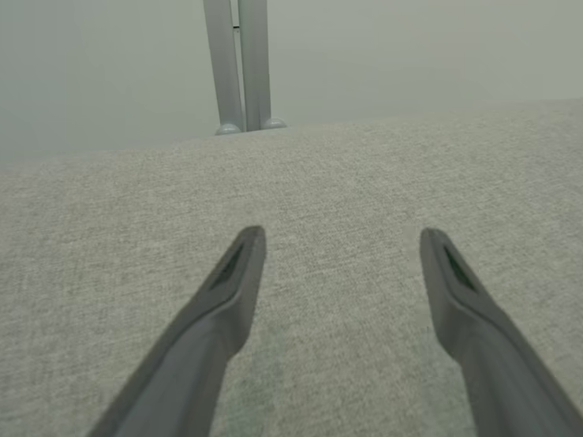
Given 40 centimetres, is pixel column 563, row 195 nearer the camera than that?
yes
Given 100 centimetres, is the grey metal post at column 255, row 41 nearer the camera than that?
yes
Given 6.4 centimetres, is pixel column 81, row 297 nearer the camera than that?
no
